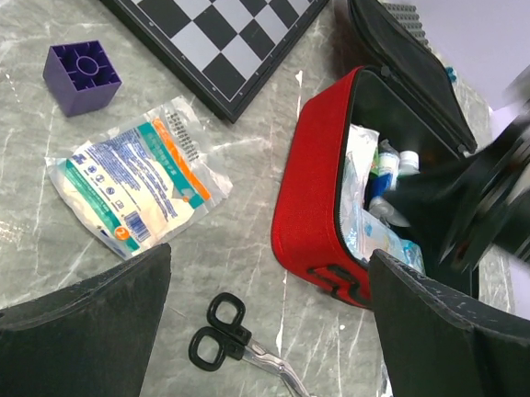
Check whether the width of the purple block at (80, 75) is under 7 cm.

yes

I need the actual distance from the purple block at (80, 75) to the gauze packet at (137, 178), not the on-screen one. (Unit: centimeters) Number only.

7.9

